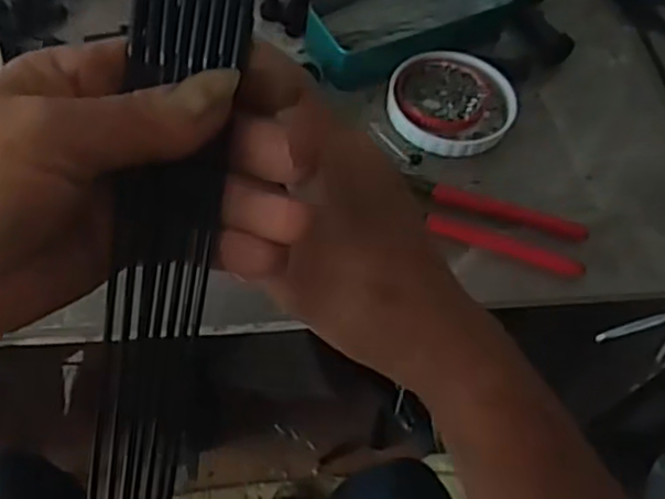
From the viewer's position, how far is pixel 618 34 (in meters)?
0.64

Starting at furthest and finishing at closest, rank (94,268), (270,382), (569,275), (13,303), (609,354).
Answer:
(270,382), (609,354), (569,275), (94,268), (13,303)

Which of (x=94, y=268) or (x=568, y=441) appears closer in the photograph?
(x=94, y=268)

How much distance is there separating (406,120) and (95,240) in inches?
13.57

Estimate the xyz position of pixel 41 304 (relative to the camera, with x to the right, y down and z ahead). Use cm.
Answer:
(-8.9, 1.7, 21.4)

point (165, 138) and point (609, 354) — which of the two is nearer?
point (165, 138)

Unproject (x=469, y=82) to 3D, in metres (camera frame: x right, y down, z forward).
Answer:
(0.101, -0.126, 0.566)

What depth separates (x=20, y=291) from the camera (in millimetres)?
203

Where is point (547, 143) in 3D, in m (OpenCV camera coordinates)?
(0.152, -0.076, 0.549)

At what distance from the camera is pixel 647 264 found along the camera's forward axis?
498 mm

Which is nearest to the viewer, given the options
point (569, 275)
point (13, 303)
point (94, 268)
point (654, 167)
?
point (13, 303)

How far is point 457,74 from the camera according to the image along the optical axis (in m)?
0.57

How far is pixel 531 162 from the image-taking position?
540 millimetres

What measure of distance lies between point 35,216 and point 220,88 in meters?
0.07

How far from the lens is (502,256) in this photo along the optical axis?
1.609 feet

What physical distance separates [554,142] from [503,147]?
39mm

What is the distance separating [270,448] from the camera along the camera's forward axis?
1.20 meters

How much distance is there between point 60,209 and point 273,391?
1030 millimetres

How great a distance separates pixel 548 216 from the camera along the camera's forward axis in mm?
515

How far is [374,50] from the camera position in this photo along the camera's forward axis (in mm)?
544

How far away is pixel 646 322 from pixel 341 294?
589mm

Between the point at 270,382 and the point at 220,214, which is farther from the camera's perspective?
the point at 270,382

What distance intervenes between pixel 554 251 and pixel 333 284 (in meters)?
0.27
